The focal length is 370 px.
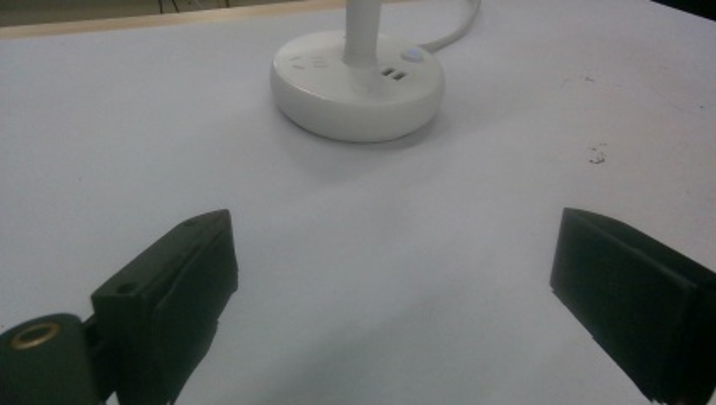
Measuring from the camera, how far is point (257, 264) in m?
0.161

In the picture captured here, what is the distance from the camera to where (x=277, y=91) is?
227 mm

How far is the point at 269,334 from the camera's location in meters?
0.139

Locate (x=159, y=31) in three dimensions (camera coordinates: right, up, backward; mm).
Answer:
(-179, 155, -327)

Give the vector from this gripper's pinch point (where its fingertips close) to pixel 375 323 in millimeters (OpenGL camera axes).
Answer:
(-3, -40, -32)

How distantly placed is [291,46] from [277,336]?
7.78 inches

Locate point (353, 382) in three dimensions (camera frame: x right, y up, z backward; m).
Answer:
(-0.002, -0.063, -0.129)

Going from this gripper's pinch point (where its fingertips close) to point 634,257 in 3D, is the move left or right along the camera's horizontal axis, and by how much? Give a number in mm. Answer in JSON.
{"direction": "right", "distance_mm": 37}

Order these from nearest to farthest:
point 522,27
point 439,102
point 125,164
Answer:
point 125,164 → point 439,102 → point 522,27

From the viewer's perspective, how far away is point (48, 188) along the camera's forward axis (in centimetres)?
18.3

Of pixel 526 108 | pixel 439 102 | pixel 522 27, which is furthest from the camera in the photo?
pixel 522 27

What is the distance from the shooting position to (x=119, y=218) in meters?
0.173

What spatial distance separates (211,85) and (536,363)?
0.863 ft

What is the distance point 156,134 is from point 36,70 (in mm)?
131

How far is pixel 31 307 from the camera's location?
0.138 metres

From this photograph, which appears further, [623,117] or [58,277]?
[623,117]

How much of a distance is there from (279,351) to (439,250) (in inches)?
3.34

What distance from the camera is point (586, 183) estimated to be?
0.220 meters

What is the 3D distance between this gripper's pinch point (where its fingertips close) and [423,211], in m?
0.083

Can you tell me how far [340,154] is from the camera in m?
0.221

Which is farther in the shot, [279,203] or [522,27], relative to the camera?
[522,27]

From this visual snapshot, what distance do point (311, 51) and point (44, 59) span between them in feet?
0.676

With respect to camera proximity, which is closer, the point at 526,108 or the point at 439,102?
the point at 439,102

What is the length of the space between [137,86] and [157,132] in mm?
63

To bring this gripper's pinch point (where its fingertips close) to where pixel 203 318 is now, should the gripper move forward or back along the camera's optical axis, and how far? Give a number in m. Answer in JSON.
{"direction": "back", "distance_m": 0.039}

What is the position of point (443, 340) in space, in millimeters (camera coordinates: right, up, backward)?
(33, -54, -143)

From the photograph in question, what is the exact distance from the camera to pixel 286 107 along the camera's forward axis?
22.6 centimetres
